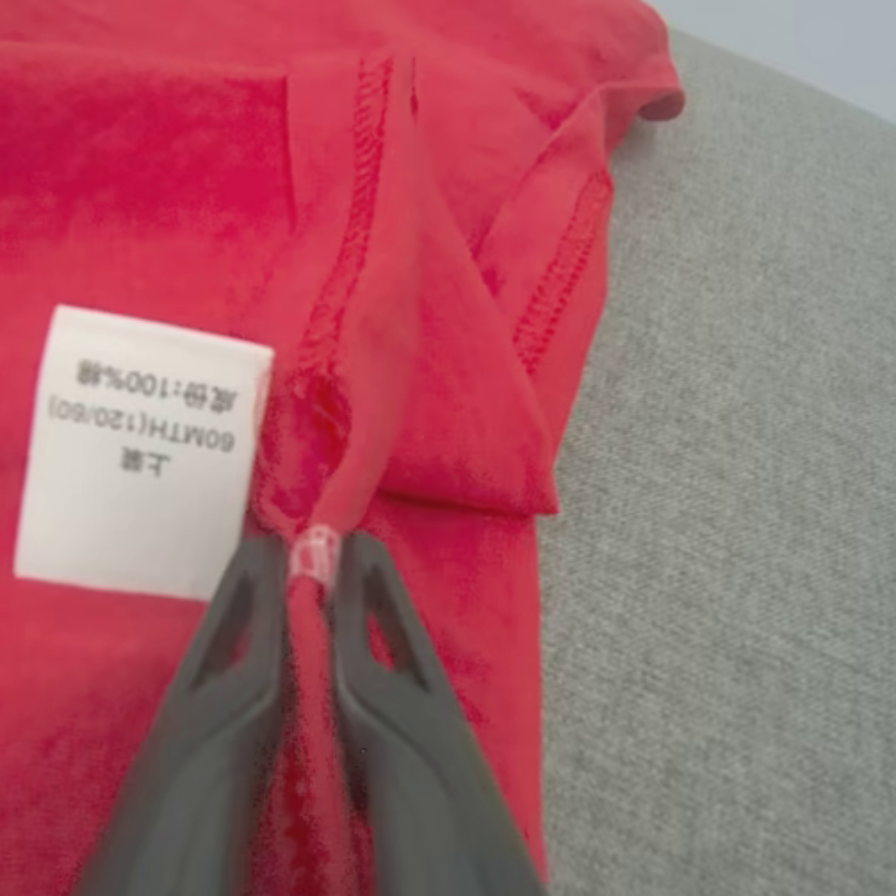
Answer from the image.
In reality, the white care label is 0.026 m wide.
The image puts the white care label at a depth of 0.103 m.
